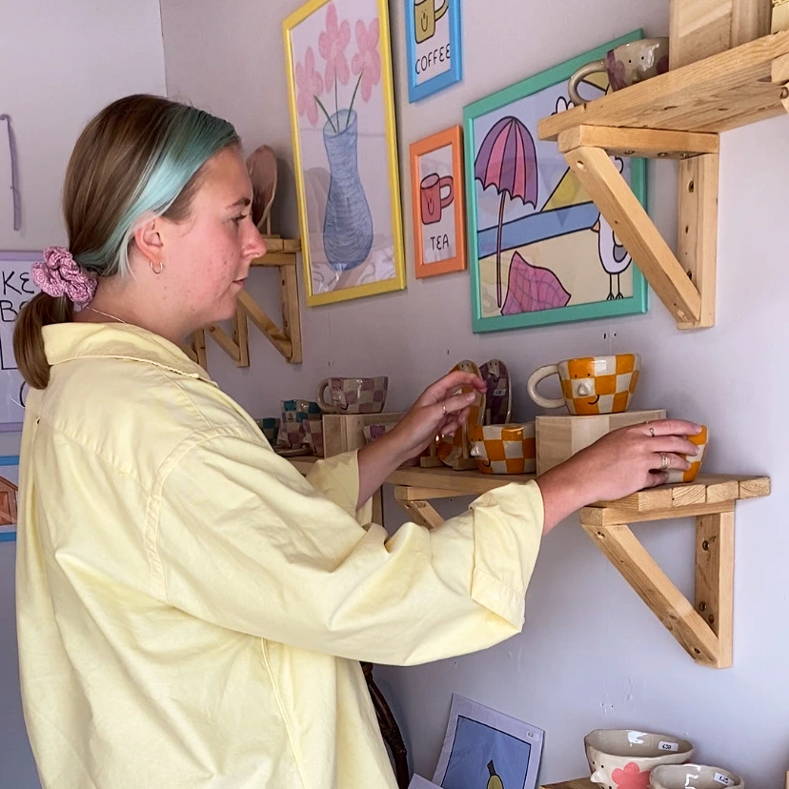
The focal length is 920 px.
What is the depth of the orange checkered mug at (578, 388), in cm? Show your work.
Endpoints: (527, 390), (638, 380)
True size ≈ 10.9 cm
Size in the image = √((638 − 527)² + (390 − 380)²) = 111 px
Distance from the camera = focal length × true size / size in the image = 920 × 10.9 / 111 = 90.3 cm
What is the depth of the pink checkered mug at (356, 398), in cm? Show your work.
Endpoints: (317, 395), (387, 394)
True size ≈ 10.1 cm
Size in the image = √((387 − 317)² + (395 − 394)²) = 70 px
Distance from the camera = focal length × true size / size in the image = 920 × 10.1 / 70 = 132.7 cm
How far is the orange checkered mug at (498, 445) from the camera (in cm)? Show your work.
Endpoints: (470, 449), (536, 449)
True size ≈ 7.1 cm
Size in the image = 536 − 470 = 66 px
Distance from the camera = focal length × true size / size in the image = 920 × 7.1 / 66 = 99.0 cm
